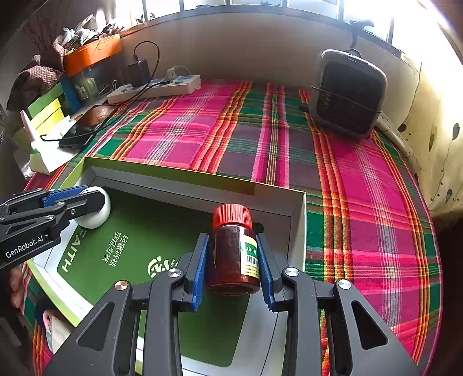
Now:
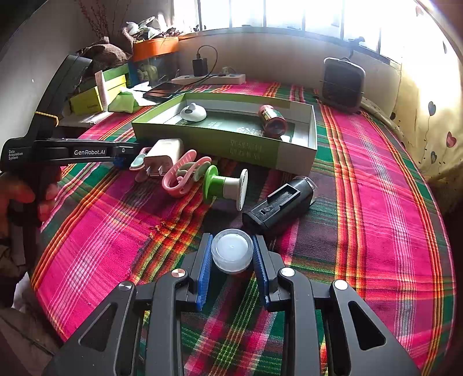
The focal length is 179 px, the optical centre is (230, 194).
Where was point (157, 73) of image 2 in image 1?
[96, 85]
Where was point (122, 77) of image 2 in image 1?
[54, 102]
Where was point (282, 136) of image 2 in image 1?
hidden
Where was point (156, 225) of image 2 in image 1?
out of view
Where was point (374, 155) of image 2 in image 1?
[392, 266]
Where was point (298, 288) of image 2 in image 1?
on the gripper
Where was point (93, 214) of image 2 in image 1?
out of view
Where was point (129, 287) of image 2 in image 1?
on the gripper
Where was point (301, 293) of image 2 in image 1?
on the gripper
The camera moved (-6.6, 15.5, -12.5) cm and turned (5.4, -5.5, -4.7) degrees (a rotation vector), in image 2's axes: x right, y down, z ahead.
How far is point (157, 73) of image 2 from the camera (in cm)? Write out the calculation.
Same point in image 1: (96, 85)
Lens distortion: too large to triangulate
Estimated depth: about 56.9 cm
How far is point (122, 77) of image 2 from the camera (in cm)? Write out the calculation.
Same point in image 1: (54, 102)
Lens distortion: too large to triangulate
Estimated depth: about 47.6 cm
